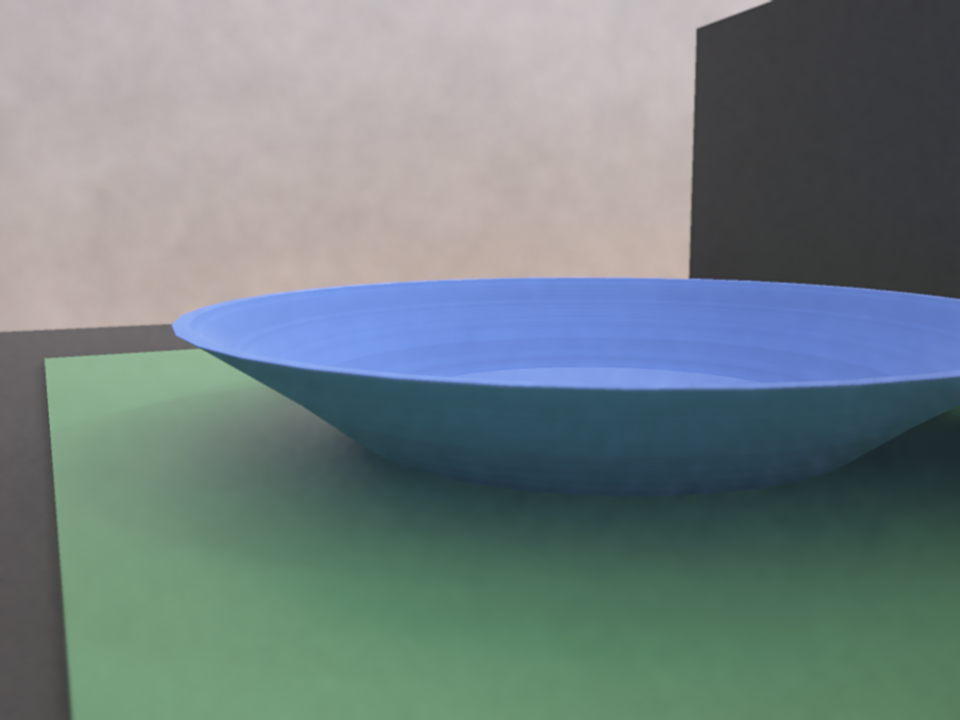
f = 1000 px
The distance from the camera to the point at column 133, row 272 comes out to 59.3 cm.
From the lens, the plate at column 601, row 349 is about 26.9 cm away.
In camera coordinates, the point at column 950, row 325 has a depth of 21.9 cm.
